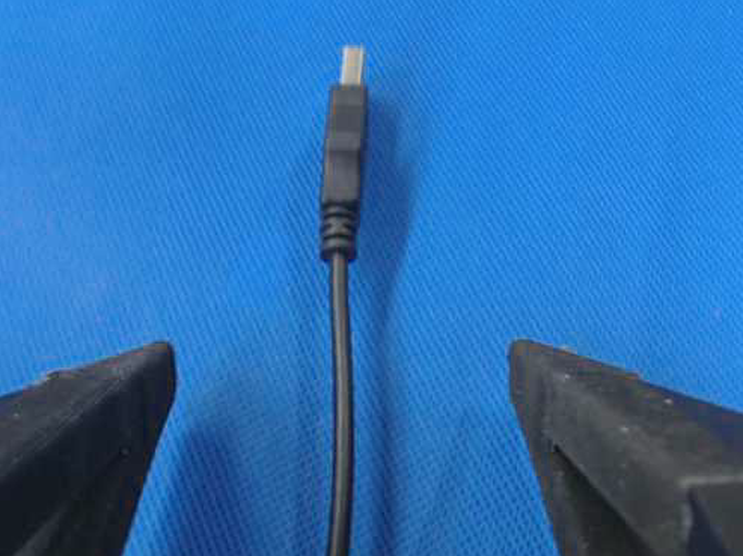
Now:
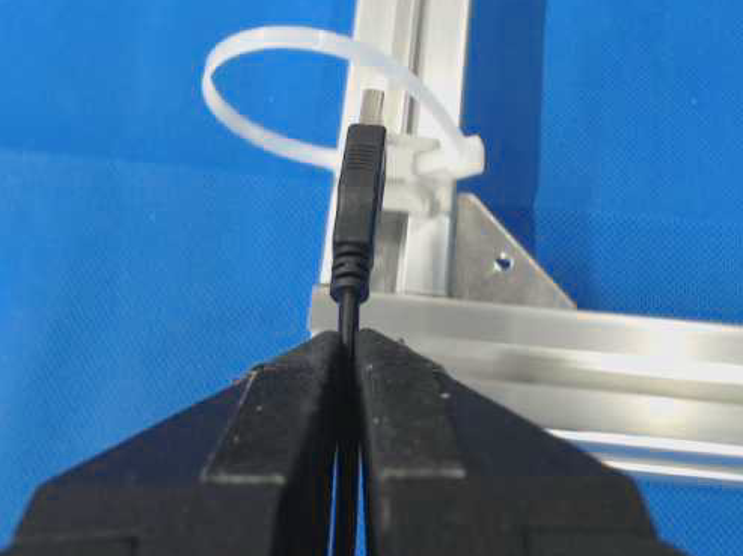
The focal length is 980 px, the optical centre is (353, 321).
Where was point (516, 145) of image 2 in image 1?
out of view
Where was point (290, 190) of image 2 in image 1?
out of view
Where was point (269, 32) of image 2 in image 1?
out of view
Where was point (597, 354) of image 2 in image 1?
out of view
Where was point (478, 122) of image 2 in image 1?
out of view
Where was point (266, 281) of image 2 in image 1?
out of view
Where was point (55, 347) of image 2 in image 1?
out of view
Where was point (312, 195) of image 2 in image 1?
out of view
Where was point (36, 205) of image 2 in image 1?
out of view
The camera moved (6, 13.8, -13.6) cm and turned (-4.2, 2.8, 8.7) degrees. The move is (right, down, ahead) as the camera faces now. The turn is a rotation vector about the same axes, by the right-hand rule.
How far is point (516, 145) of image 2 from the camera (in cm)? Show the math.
In image 1: out of view, so can't triangulate
Estimated depth ~ 27.0 cm
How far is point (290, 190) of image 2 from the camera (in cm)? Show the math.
In image 1: out of view, so can't triangulate
Estimated depth ~ 26.5 cm
